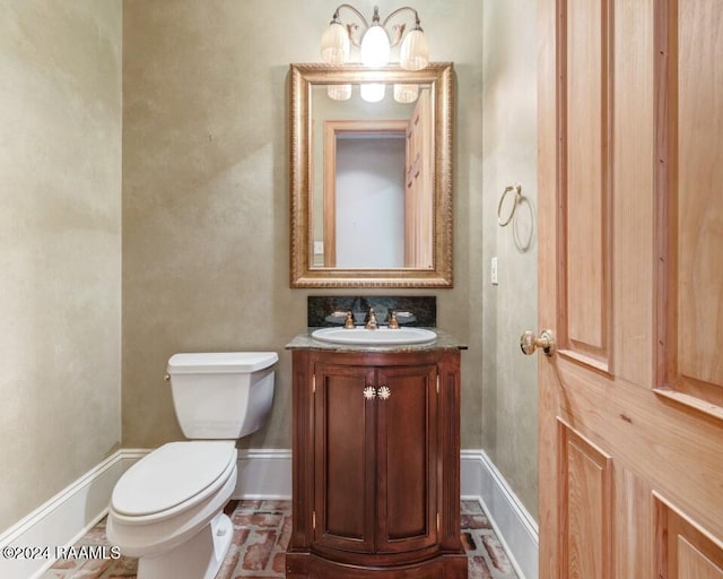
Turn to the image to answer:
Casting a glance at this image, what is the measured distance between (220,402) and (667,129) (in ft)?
5.49

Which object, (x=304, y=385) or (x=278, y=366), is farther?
(x=278, y=366)

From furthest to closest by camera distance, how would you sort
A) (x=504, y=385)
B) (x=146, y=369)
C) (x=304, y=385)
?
(x=146, y=369) → (x=504, y=385) → (x=304, y=385)

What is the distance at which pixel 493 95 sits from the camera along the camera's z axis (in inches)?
66.9

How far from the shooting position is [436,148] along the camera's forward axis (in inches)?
72.0

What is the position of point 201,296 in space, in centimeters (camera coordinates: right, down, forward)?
(-81, 4, 186)

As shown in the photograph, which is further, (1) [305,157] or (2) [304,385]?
(1) [305,157]

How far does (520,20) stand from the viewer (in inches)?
55.7

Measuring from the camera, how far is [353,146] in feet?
6.02

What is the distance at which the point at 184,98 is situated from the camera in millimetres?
1849

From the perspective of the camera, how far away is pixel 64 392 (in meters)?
1.52

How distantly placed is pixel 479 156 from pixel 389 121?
48cm

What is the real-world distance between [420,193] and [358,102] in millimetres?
545

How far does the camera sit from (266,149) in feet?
6.07

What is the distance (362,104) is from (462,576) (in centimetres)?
203

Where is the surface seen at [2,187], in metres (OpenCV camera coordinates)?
(-1.23, -0.35, 1.26)

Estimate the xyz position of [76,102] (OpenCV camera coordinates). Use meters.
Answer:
(-1.22, -0.80, 1.57)

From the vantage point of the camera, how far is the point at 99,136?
5.62 feet

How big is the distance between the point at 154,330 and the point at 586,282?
189 centimetres

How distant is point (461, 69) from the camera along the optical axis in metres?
1.83

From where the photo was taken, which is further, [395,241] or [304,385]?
[395,241]

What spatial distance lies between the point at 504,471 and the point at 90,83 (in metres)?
2.50

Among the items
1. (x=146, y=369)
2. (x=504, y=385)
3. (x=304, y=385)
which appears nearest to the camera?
(x=304, y=385)
